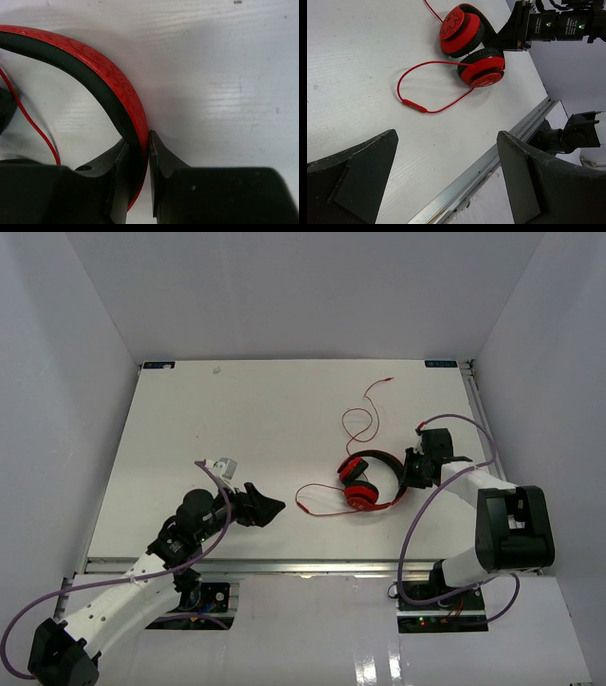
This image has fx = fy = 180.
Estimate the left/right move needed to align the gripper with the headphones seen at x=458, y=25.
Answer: 1.3 centimetres to the right
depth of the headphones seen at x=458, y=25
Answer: about 30.1 centimetres
